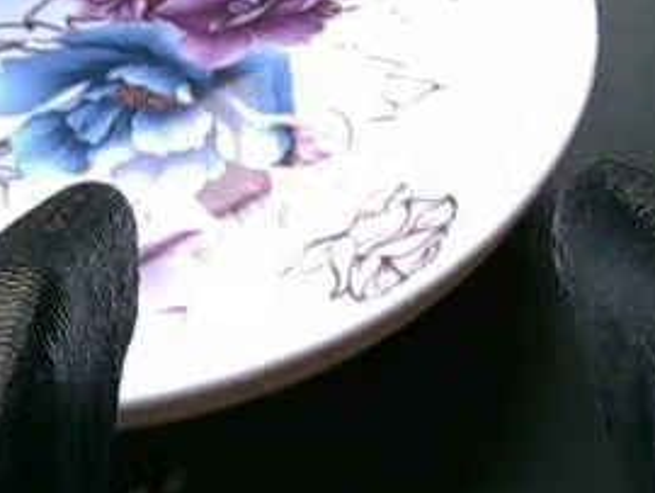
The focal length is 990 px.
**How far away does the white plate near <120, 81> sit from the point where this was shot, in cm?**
The white plate near <120, 81> sits about 24.0 cm away.

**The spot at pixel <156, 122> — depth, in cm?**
Looks like 23.0 cm.

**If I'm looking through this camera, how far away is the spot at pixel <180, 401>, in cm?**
The depth is 16.0 cm.

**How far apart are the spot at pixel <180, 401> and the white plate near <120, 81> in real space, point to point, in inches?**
~4.2 in

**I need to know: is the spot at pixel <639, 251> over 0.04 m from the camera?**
Yep.

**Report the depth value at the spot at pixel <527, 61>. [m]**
That's 0.217 m.

